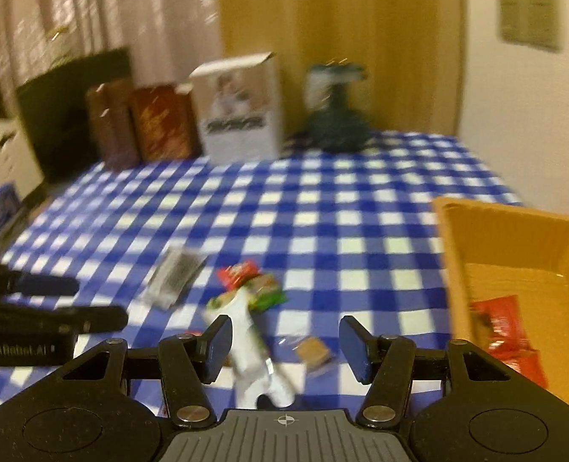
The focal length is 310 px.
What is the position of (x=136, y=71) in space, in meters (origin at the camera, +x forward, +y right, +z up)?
(1.369, -0.766, 0.839)

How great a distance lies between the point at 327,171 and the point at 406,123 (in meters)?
0.270

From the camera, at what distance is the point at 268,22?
1.744ft

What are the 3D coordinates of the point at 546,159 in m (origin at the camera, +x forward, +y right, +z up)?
(0.328, 0.372, 0.108)

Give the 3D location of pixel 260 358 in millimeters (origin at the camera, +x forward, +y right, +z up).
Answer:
(218, -18, -93)

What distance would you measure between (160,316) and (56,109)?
34.13 inches

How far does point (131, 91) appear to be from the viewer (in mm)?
529

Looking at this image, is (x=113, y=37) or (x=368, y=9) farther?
(x=113, y=37)

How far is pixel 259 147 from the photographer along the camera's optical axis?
547mm

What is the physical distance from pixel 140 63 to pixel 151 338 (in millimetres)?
1568

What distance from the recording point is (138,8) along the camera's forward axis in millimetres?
1154

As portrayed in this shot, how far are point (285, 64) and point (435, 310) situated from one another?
538 mm

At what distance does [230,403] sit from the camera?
0.209 metres

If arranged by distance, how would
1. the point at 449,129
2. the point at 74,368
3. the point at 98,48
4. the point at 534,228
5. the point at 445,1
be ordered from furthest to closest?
the point at 98,48, the point at 449,129, the point at 445,1, the point at 534,228, the point at 74,368

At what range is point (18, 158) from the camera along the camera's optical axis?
108.9 centimetres

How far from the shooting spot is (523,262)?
284mm

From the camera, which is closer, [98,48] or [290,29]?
[290,29]

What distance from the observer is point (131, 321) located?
28.7cm

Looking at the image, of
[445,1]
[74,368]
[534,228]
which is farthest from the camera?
[445,1]

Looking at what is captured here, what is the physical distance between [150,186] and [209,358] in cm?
50.7

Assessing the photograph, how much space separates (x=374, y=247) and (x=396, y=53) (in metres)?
0.450

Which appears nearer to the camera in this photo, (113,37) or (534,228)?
(534,228)

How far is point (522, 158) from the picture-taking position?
39.1cm
